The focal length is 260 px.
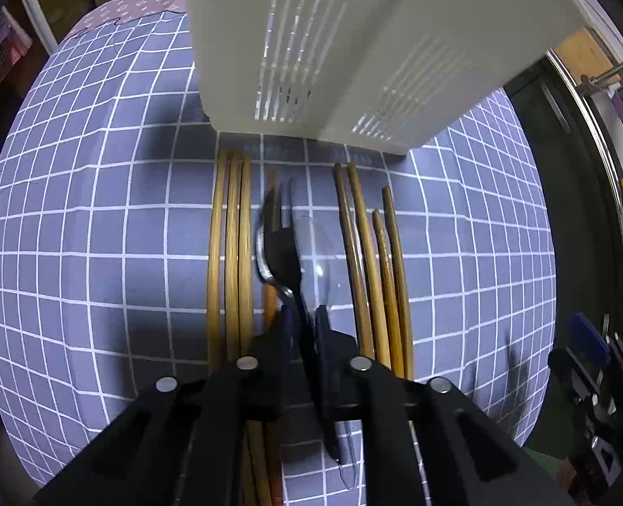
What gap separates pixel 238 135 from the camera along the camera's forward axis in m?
0.138

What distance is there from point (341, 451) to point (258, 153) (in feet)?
0.621

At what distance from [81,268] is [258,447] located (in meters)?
0.144

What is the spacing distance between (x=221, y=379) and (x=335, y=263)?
89 millimetres

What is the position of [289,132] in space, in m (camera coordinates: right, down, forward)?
(-0.013, -0.070, 0.139)

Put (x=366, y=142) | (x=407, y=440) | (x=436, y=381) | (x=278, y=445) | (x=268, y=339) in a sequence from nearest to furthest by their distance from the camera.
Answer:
(x=407, y=440)
(x=436, y=381)
(x=268, y=339)
(x=278, y=445)
(x=366, y=142)

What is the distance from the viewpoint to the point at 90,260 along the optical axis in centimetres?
10.7

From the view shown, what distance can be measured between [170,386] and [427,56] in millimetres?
147

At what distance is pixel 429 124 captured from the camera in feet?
0.391

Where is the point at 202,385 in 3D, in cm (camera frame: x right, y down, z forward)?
(-3.6, 4.4, 7.2)

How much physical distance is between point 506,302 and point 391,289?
5.18 inches

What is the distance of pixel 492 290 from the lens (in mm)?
173

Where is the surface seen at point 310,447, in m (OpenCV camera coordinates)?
(0.001, 0.117, 0.123)

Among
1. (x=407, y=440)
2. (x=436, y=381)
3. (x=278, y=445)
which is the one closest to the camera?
(x=407, y=440)

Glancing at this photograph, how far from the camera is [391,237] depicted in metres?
0.152

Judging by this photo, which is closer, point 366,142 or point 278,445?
point 278,445

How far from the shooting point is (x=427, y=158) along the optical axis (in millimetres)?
170

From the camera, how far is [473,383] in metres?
0.158

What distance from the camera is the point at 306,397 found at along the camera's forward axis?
127 mm

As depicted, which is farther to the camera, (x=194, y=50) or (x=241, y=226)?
(x=241, y=226)

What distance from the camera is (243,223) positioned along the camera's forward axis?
13.0 centimetres

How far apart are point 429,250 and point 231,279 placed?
0.405 feet

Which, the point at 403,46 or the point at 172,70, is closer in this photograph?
the point at 403,46
